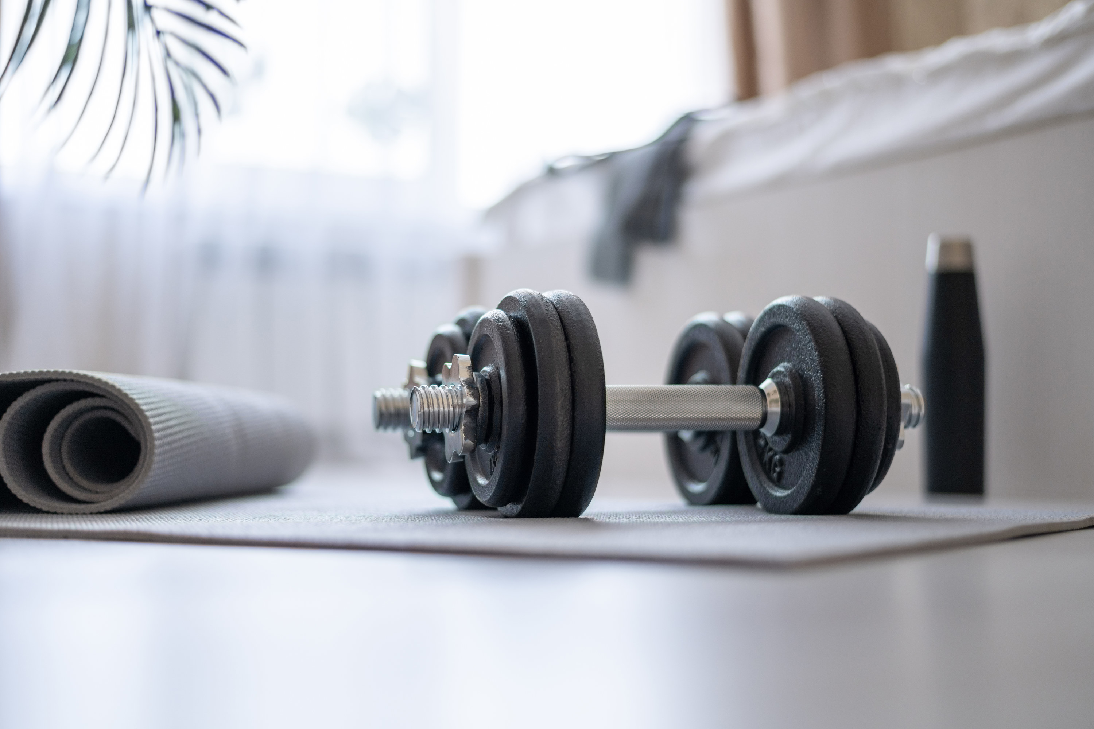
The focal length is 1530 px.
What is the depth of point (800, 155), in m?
1.814
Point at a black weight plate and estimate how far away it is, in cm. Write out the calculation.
Pixel: (581, 402)
Edges: (574, 295), (583, 511)
Apparent span = sqrt((583 - 574)^2 + (511 - 295)^2) = 216 px
Real span ≈ 15.0 cm
Depth = focal length * real span / apparent span = 1530 * 15.0 / 216 = 106.2 cm
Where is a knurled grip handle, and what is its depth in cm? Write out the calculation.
Pixel: (685, 408)
Edges: (607, 406), (765, 408)
Apparent span = sqrt((765 - 607)^2 + (408 - 406)^2) = 158 px
Real span ≈ 11.9 cm
Depth = focal length * real span / apparent span = 1530 * 11.9 / 158 = 115.2 cm
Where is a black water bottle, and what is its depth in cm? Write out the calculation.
Pixel: (954, 369)
Edges: (950, 238), (956, 492)
Apparent span = sqrt((956 - 950)^2 + (492 - 238)^2) = 254 px
Real span ≈ 25.0 cm
Depth = focal length * real span / apparent span = 1530 * 25.0 / 254 = 150.6 cm
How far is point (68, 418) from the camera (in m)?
1.217
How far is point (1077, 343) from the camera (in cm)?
149.9
